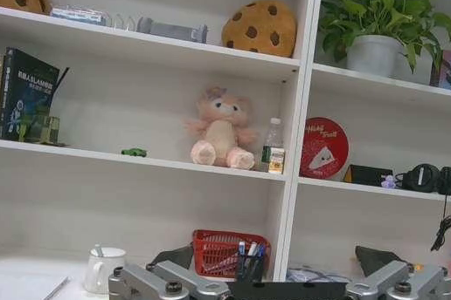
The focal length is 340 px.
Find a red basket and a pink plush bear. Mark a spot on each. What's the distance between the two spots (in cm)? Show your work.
Red basket: at (215, 248), depth: about 105.4 cm
Pink plush bear: at (221, 128), depth: about 110.9 cm
Difference across the image: about 37.7 cm
Depth difference = 110.9 - 105.4 = 5.5 cm
Total distance = sqrt(difference across the image^2 + depth difference^2) = sqrt(37.7^2 + 5.5^2) = 38.1 cm
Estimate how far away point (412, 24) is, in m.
1.030
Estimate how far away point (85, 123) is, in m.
1.151
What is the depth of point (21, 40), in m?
1.082
